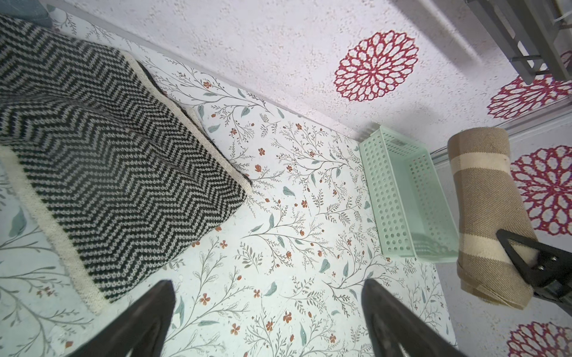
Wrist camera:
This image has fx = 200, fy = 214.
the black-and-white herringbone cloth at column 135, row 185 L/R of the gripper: left
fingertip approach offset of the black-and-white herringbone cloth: 7 inches
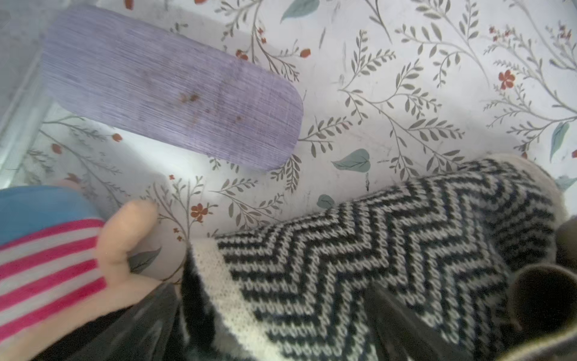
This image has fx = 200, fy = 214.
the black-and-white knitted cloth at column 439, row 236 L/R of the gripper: right
